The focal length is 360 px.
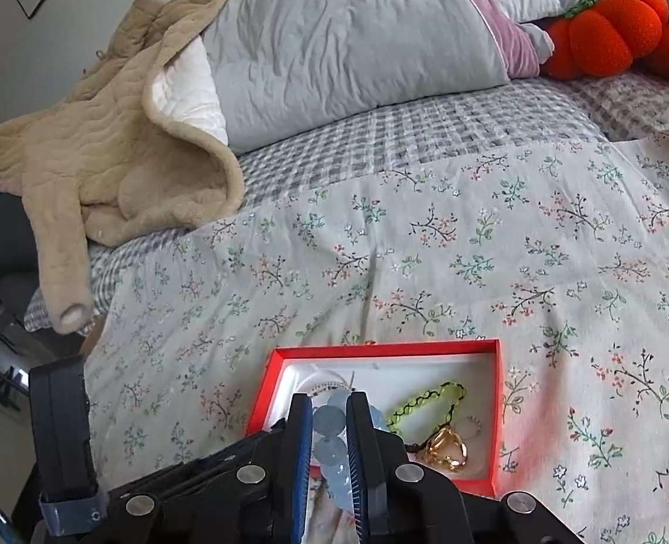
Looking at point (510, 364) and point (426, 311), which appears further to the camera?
point (426, 311)

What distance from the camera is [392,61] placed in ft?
1.831

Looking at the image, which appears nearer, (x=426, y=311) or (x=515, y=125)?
(x=426, y=311)

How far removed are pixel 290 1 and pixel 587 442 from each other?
834 mm

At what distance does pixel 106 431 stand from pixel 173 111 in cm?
58.5

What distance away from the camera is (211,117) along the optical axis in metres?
0.625

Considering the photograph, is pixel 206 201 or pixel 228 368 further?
pixel 206 201

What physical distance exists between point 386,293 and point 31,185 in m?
1.063

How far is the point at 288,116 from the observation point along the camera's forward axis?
676 millimetres

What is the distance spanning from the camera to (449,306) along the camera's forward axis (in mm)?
314

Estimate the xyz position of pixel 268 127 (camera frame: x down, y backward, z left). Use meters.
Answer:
(-0.298, -0.700, 0.134)

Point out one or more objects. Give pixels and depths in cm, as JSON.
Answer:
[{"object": "beige fleece jacket", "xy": [123, 156], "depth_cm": 83.0}]

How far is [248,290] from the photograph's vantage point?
486 millimetres

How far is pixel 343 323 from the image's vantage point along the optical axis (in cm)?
35.6

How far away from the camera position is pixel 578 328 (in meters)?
0.241

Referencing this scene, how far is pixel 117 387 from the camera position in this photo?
0.429 metres

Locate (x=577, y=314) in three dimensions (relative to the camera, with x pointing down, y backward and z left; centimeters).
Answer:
(2.9, -25.0, -20.0)

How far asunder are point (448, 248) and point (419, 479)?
337 mm
